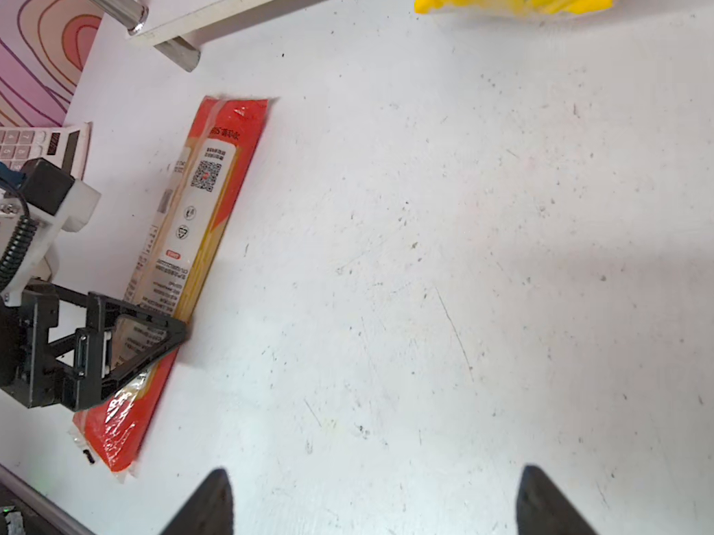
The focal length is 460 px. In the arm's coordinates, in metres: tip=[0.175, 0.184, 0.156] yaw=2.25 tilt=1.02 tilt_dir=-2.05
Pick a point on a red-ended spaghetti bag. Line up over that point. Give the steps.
Red-ended spaghetti bag: at (197, 205)
Spot straight below the gripper: (539, 470)
Gap right in the image ≈ -0.231 m
Gap up in the image ≈ 0.176 m
Image right, in the arm's axes = (cos(yaw), sin(yaw)) = (cos(2.25), sin(2.25)) = (-0.628, 0.778)
Image up, in the arm's axes = (-sin(yaw), cos(yaw)) = (-0.778, -0.628)
Move = gap right × image right + gap up × image up = -0.231 × (-0.628, 0.778) + 0.176 × (-0.778, -0.628) = (0.008, -0.290) m
New position = tip + move = (0.175, 0.184) + (0.008, -0.290) = (0.183, -0.106) m
Length of the move = √(0.008² + (-0.290)²) = 0.290 m
Lined up before the move (within 0.02 m)? 0.290 ≥ 0.02, so no
